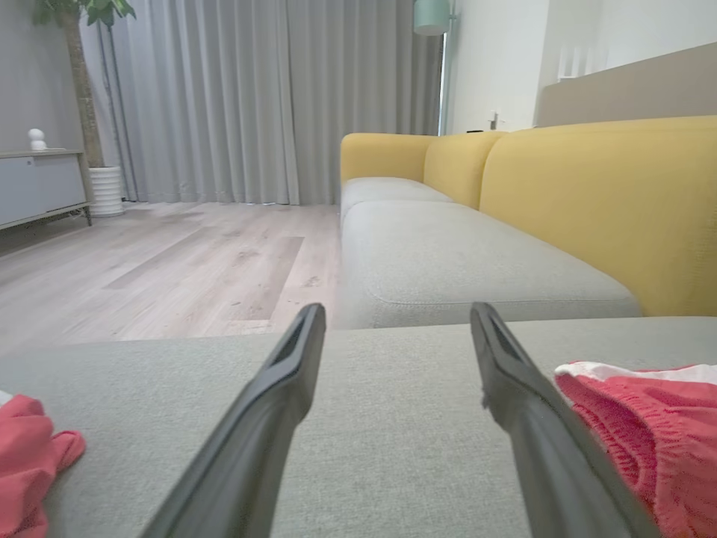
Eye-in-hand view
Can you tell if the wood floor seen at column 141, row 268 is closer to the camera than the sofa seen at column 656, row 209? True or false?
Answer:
false
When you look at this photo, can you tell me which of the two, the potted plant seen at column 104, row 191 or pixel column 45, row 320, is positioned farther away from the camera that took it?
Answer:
the potted plant seen at column 104, row 191
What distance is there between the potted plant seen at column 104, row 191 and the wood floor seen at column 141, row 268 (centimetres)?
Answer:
147.2 cm
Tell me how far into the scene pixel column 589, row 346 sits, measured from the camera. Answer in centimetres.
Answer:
38.0 cm
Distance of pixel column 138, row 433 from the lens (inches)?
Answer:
10.8 in
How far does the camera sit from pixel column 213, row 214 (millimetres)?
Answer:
3064 mm
